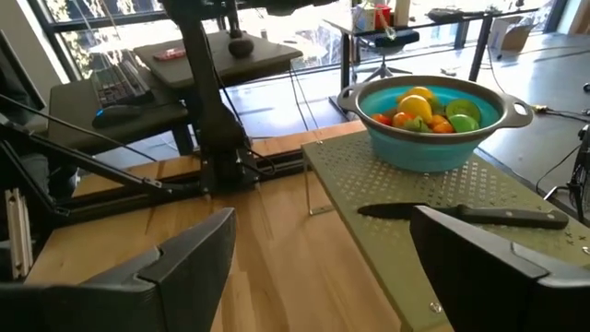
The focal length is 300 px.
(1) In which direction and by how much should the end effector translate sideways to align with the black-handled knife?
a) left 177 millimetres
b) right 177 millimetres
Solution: b)
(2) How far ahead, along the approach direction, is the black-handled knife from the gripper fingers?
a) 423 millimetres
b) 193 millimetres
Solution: b)
